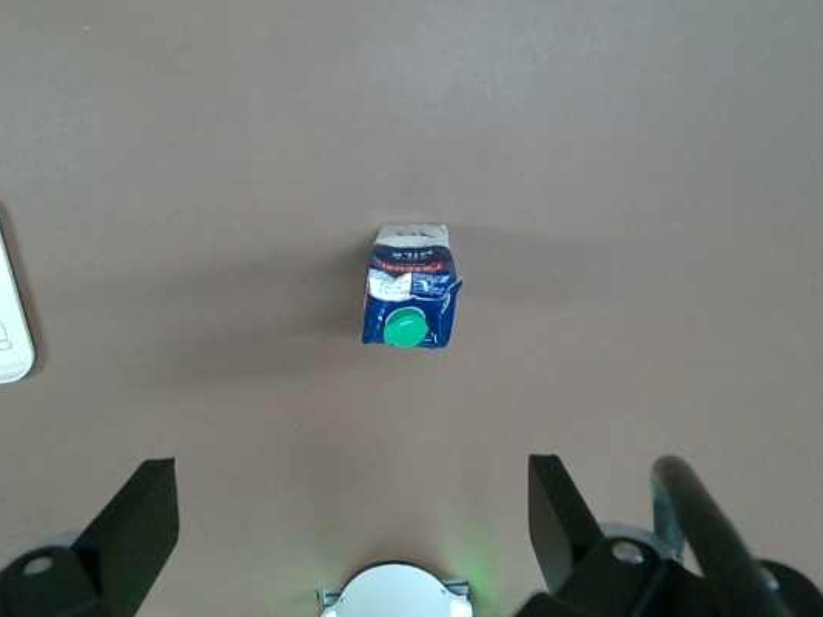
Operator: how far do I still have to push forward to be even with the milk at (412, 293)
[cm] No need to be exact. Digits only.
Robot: 30
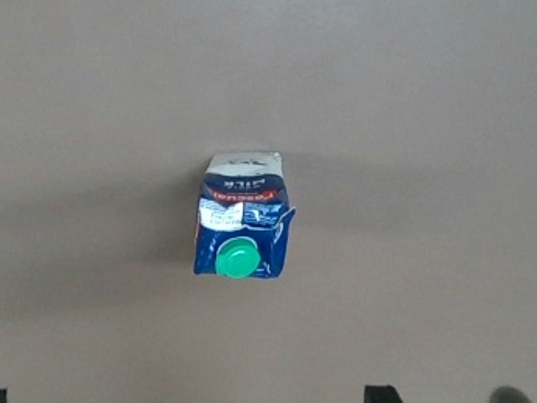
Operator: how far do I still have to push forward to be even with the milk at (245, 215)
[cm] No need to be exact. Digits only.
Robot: 29
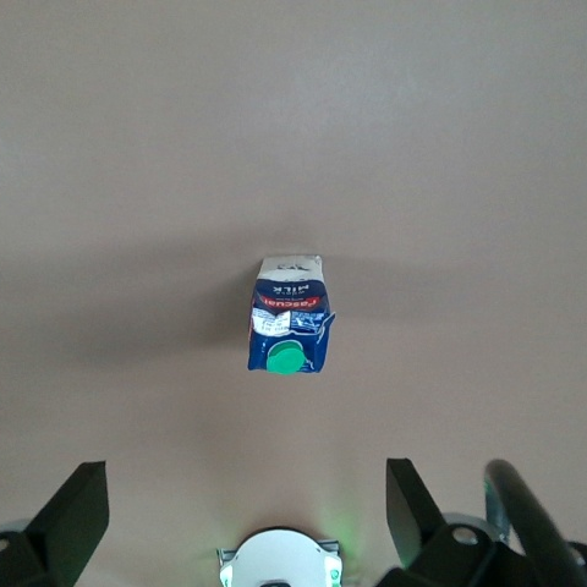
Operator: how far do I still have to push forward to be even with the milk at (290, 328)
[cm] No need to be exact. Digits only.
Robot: 25
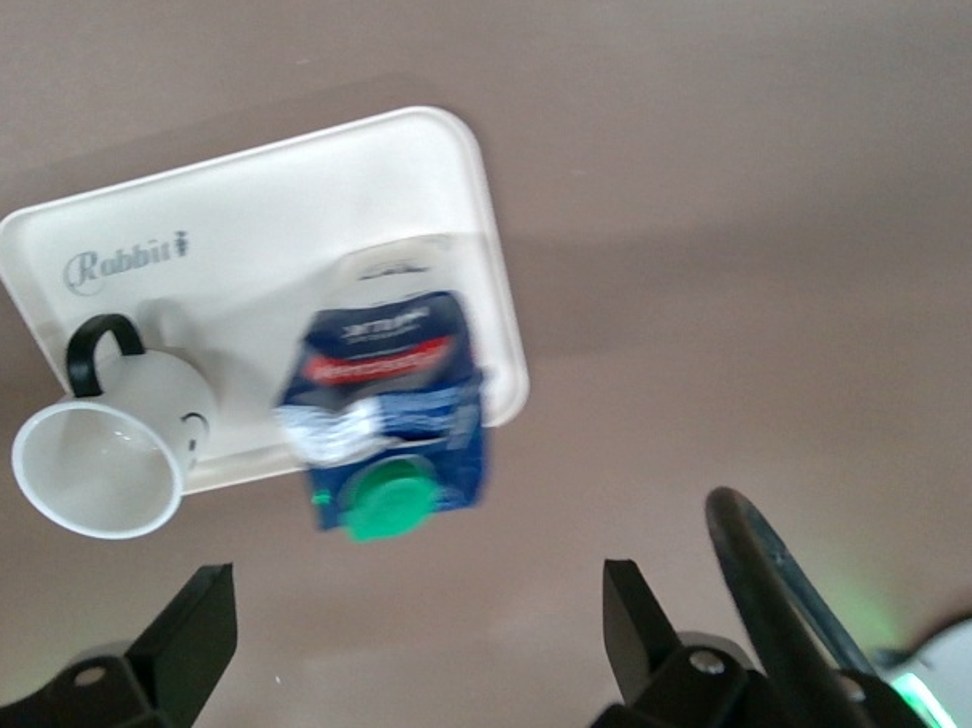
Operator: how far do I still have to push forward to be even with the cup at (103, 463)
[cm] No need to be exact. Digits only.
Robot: 24
